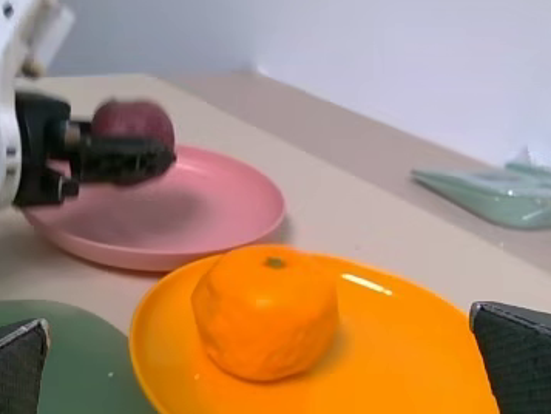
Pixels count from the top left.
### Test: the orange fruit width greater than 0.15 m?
no

